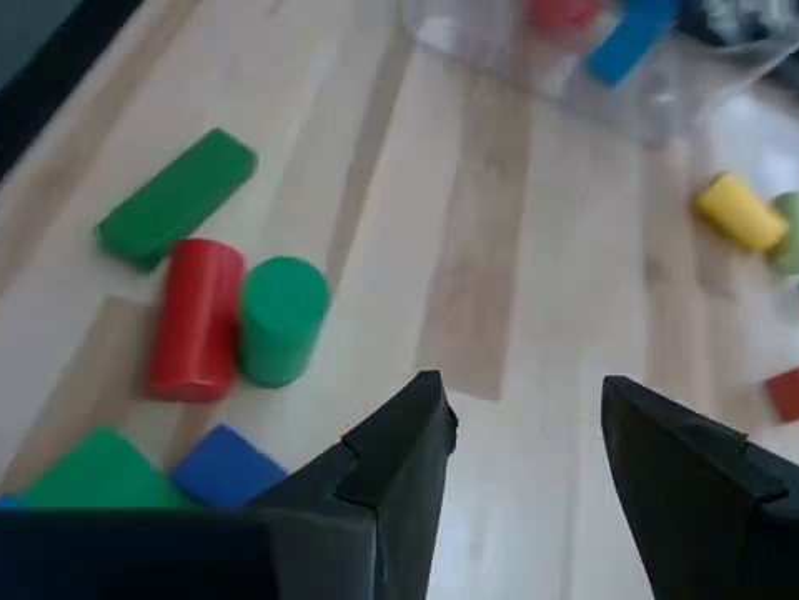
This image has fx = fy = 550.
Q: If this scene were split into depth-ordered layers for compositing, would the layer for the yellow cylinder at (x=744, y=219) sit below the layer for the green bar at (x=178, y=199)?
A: Yes.
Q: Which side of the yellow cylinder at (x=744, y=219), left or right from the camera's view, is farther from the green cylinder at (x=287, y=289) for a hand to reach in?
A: Right.
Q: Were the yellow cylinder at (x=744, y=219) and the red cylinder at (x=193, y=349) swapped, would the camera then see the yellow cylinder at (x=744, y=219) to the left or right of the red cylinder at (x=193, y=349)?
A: Left.
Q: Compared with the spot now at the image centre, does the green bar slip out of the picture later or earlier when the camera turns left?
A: Later.
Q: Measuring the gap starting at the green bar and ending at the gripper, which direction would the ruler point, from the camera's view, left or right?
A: Right.
